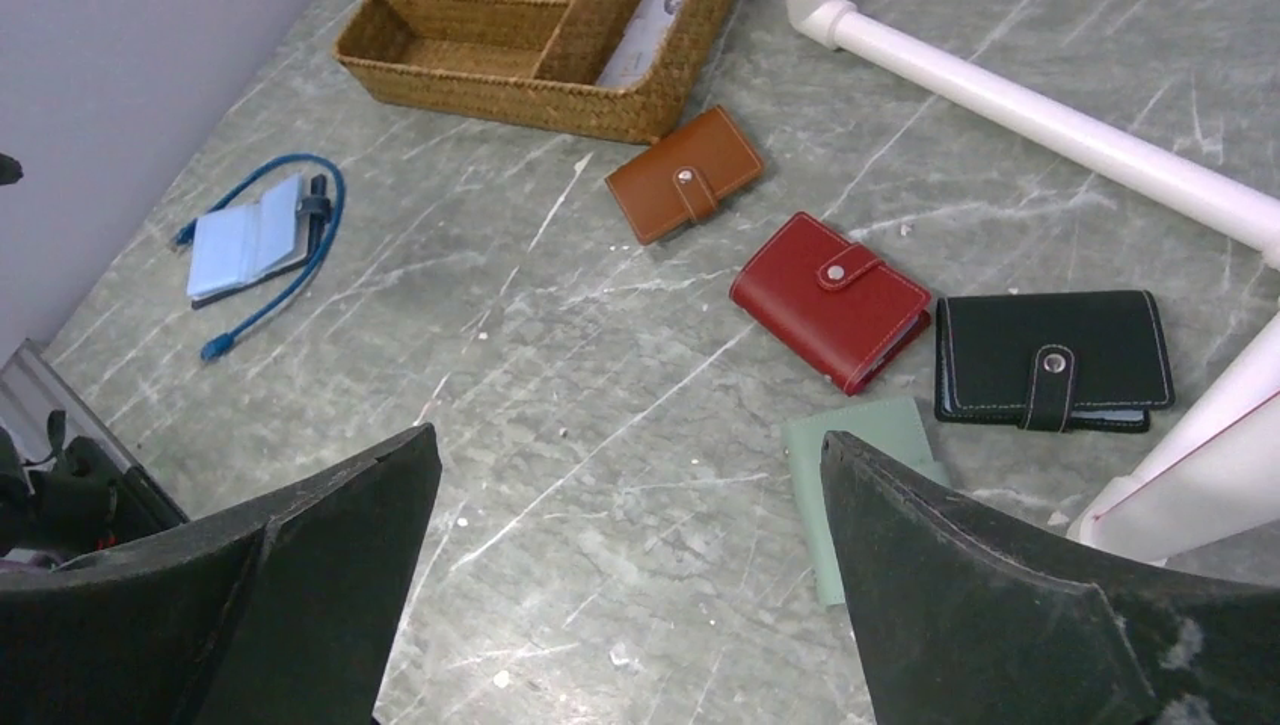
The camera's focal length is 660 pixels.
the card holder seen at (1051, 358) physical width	7.7 centimetres
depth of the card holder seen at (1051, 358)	34.6 centimetres
